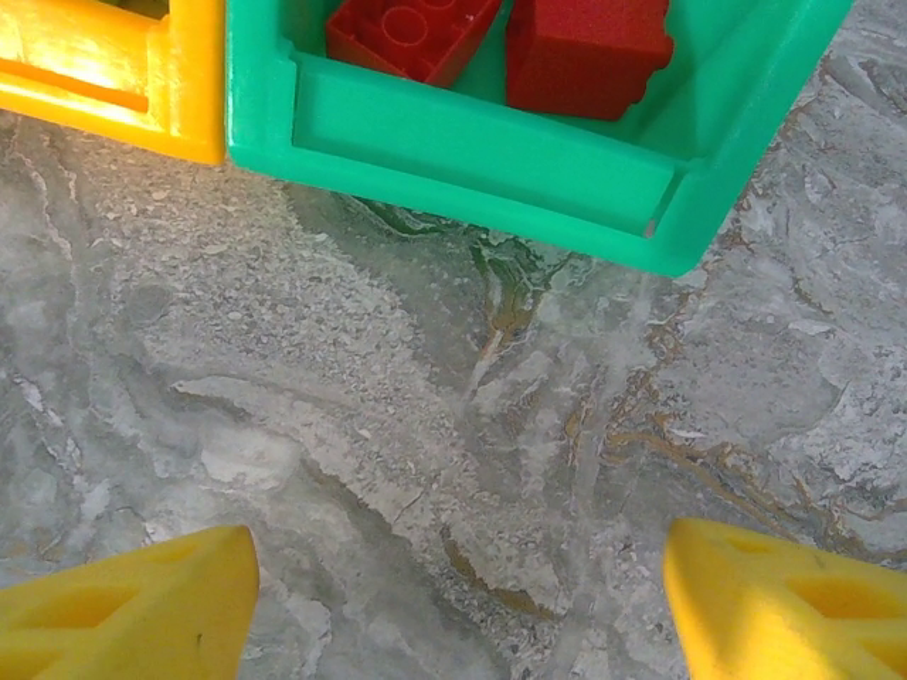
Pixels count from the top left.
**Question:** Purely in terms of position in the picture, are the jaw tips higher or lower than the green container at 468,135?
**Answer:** lower

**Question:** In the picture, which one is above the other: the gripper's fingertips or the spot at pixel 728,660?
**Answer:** the gripper's fingertips

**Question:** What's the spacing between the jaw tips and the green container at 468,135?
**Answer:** roughly 90 millimeters

